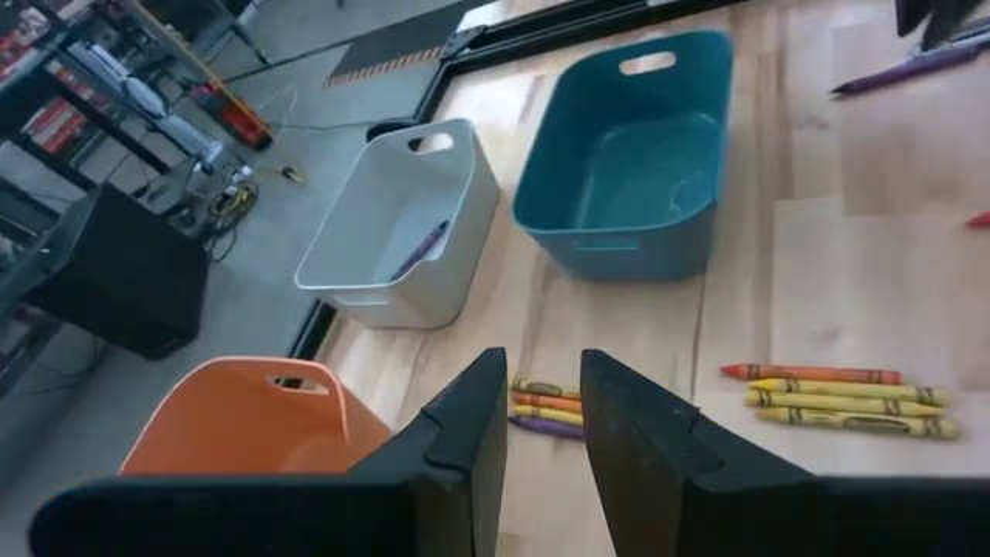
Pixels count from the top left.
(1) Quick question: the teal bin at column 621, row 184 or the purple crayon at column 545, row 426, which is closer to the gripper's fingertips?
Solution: the purple crayon
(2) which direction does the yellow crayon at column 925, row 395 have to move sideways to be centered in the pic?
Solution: left
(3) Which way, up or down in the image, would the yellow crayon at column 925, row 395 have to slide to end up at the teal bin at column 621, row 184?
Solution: up
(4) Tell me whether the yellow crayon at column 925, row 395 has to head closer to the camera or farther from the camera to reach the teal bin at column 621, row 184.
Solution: farther
